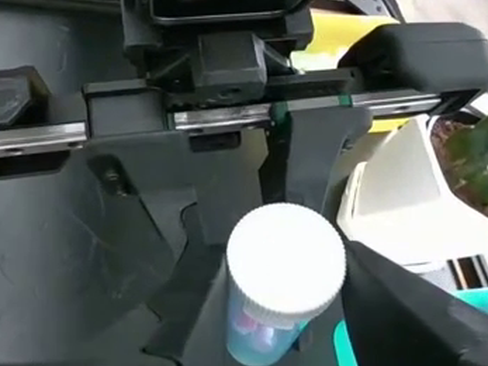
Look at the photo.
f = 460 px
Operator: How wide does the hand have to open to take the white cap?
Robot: Roughly 0.026 m.
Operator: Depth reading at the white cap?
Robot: Roughly 0.101 m.
